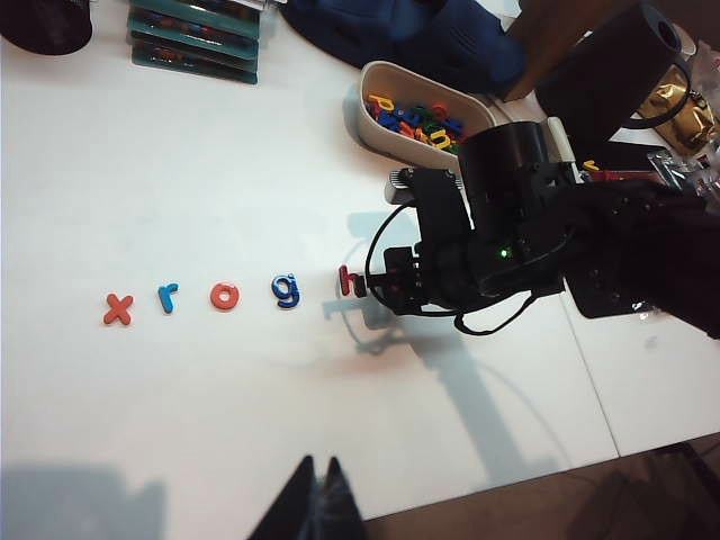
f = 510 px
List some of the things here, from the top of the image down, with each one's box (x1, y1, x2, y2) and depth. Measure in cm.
- black mug: [536, 2, 691, 145]; 74.8 cm
- green plastic tray: [127, 7, 258, 60]; 53.0 cm
- green plastic tray: [132, 44, 258, 84]; 53.7 cm
- beige plastic container: [357, 61, 496, 176]; 64.1 cm
- gold foil bag: [638, 68, 718, 156]; 89.9 cm
- colorful plastic letter: [368, 94, 395, 112]; 64.0 cm
- colorful plastic letter: [431, 102, 448, 120]; 65.9 cm
- colorful plastic letter: [377, 110, 399, 132]; 62.2 cm
- colorful plastic letter: [440, 118, 464, 135]; 66.6 cm
- colorful plastic letter: [430, 129, 452, 150]; 64.5 cm
- colorful plastic letter: [271, 273, 300, 308]; 48.5 cm
- red letter o: [210, 282, 240, 310]; 45.8 cm
- colorful plastic letter: [158, 282, 179, 314]; 43.4 cm
- red letter x: [104, 294, 133, 325]; 41.5 cm

